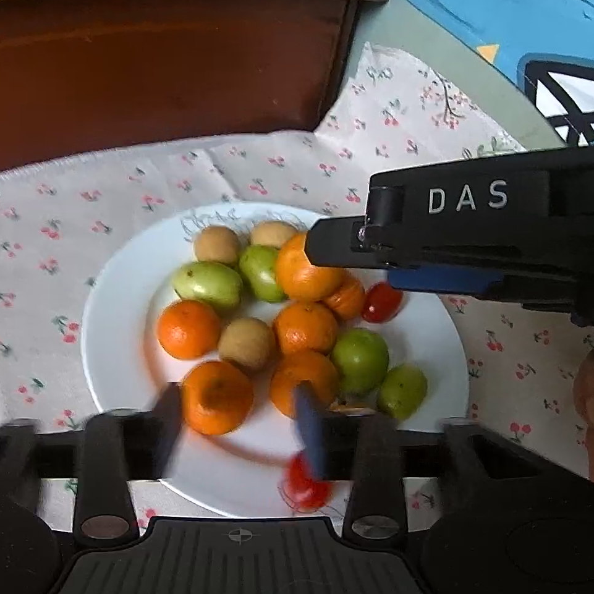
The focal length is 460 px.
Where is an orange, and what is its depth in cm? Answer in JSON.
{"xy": [216, 397], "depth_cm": 18.7}
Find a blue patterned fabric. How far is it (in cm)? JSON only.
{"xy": [550, 27], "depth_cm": 21.4}
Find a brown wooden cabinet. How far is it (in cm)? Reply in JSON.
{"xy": [55, 63], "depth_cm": 26.5}
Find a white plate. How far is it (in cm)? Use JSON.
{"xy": [117, 323], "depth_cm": 22.3}
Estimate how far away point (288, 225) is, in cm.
27.0
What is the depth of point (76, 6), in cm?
24.1
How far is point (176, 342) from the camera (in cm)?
21.1
